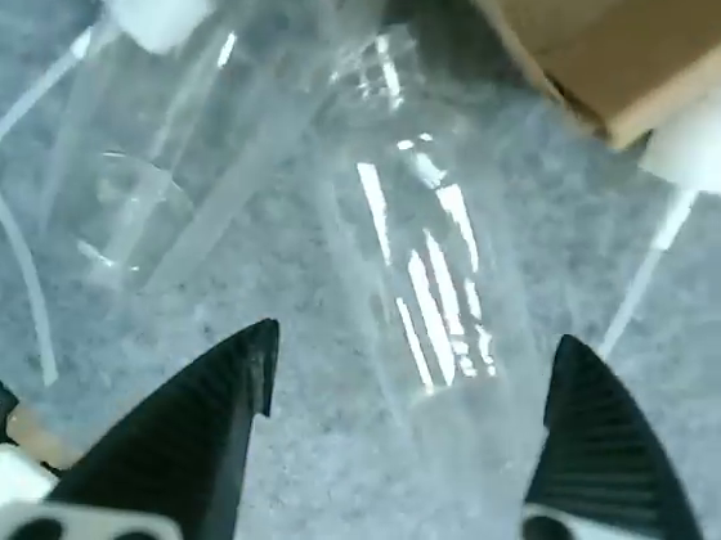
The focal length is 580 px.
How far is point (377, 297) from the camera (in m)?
0.169
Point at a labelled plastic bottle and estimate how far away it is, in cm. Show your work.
Pixel: (197, 90)
Endpoints: (81, 68), (311, 119)
Size in pixels = sqrt((311 - 81)^2 + (119 - 68)^2) = 236 px
Actual size ≈ 5.9 cm
Depth = focal length * actual size / size in pixels = 580 * 5.9 / 236 = 14.5 cm
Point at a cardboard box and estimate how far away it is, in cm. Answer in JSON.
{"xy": [609, 12], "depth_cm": 13.2}
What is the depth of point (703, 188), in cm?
12.9
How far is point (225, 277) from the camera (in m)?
0.168
